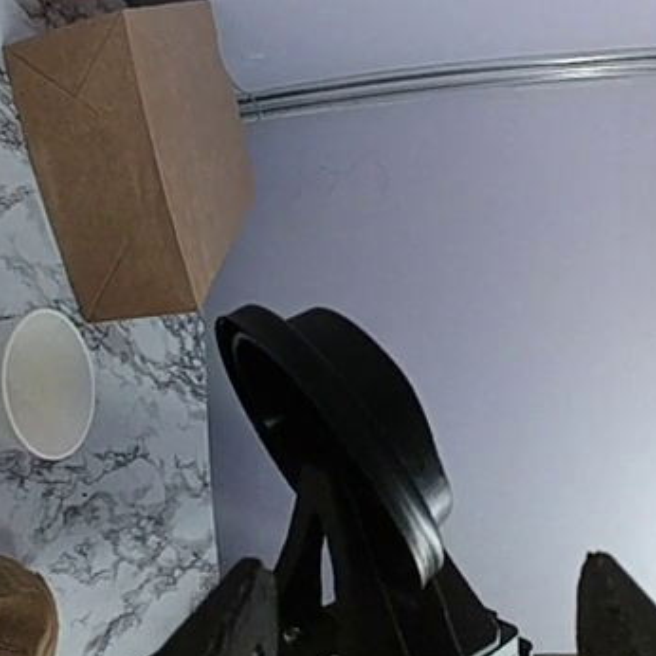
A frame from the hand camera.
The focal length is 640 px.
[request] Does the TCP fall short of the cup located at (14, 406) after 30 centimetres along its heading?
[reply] no
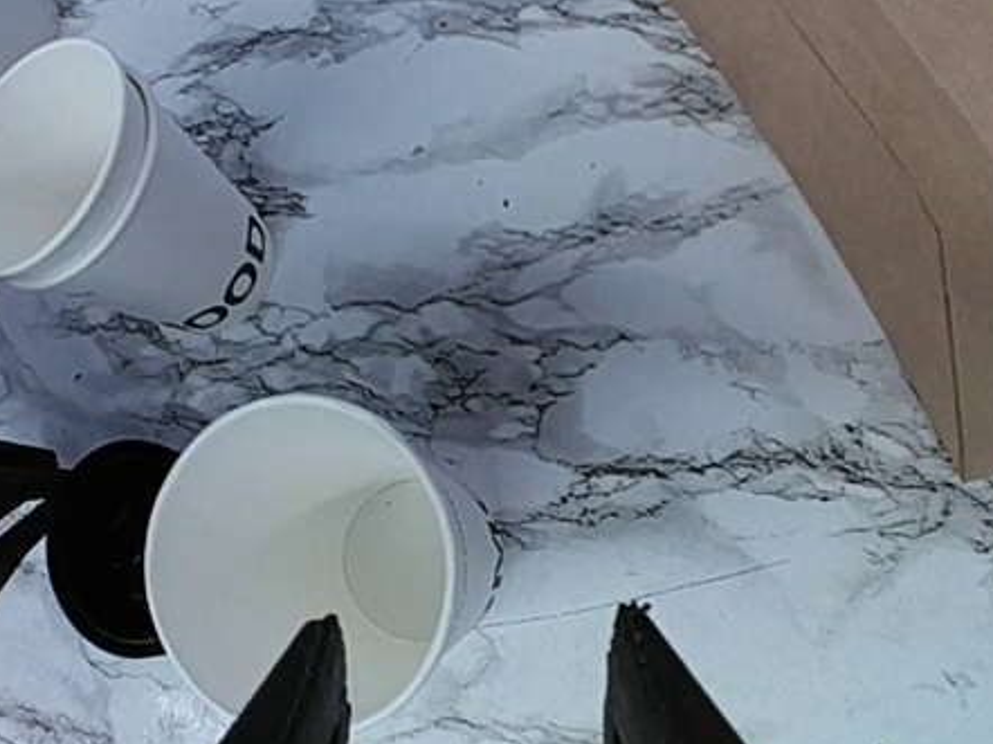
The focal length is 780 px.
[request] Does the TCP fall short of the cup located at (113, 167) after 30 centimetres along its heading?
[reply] no
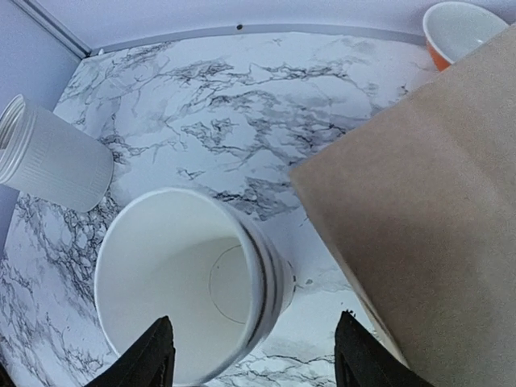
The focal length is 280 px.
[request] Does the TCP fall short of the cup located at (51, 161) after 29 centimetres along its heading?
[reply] no
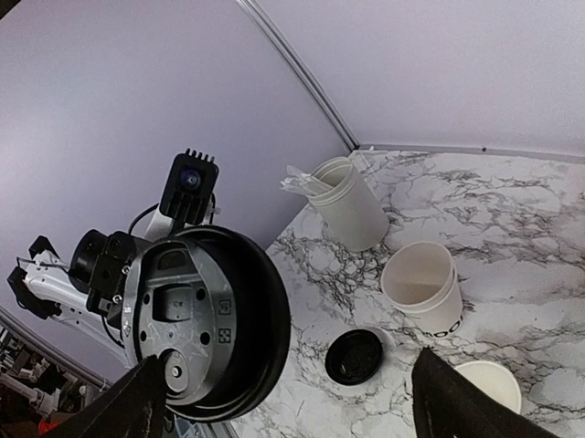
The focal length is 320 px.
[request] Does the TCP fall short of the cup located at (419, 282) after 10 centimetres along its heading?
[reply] yes
